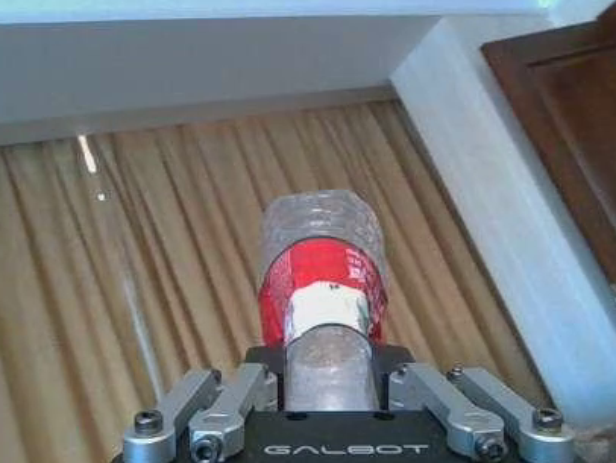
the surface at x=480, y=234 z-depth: 254.5 cm
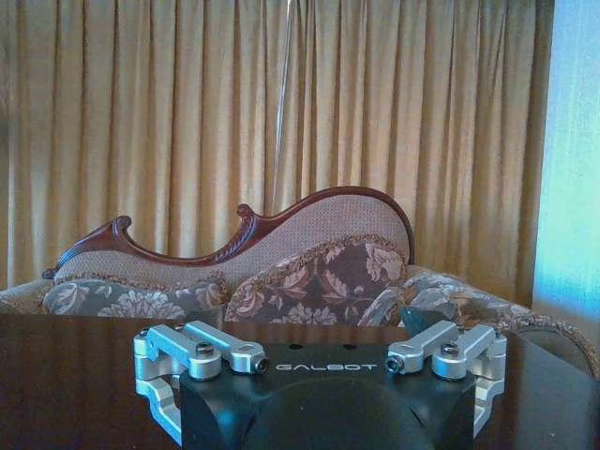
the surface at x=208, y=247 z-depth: 224.5 cm
